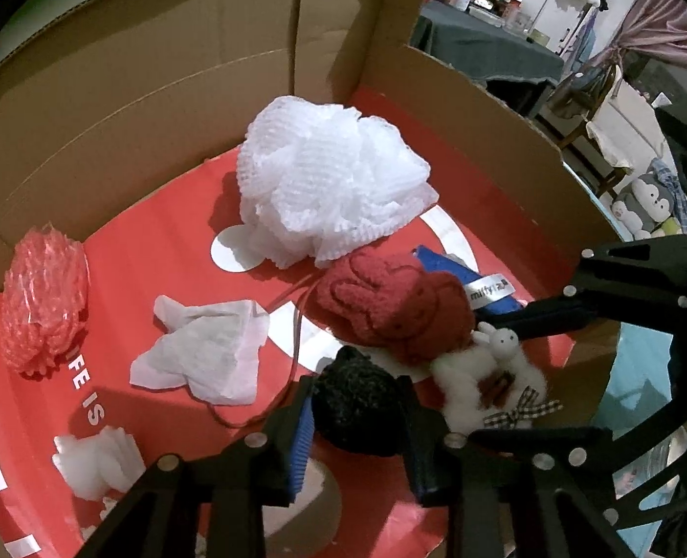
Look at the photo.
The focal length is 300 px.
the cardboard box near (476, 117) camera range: 6.2 in
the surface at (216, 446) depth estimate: 4.3 in
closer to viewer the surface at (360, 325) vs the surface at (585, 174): The surface at (360, 325)
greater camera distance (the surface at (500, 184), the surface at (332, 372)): The surface at (500, 184)
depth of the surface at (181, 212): 6.3 in
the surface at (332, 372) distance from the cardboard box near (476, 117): 6.8 in
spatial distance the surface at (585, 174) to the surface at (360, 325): 105.1 in
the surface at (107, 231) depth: 5.8 in
